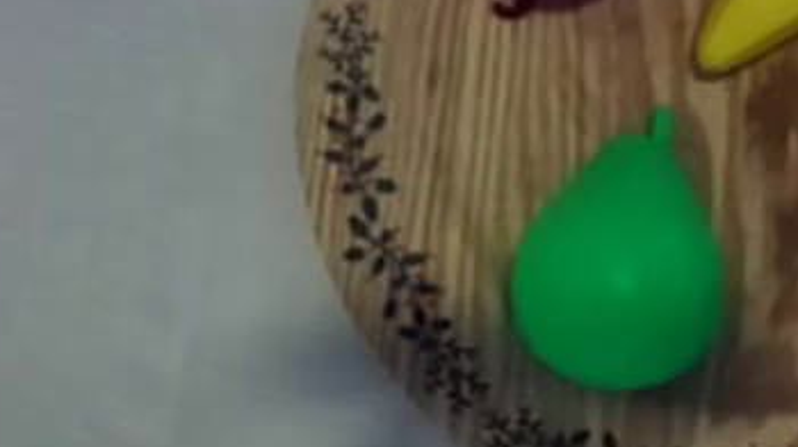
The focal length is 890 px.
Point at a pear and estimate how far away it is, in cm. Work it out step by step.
Location: (619, 281)
Endpoints: (573, 178), (657, 385)
Size in the image = √((657 − 573)² + (385 − 178)²) = 223 px
True size ≈ 7.1 cm
Distance = focal length × true size ÷ size in the image = 890 × 7.1 ÷ 223 = 28.3 cm
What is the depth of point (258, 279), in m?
0.346
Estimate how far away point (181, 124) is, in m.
0.341
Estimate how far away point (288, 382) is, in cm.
35.1
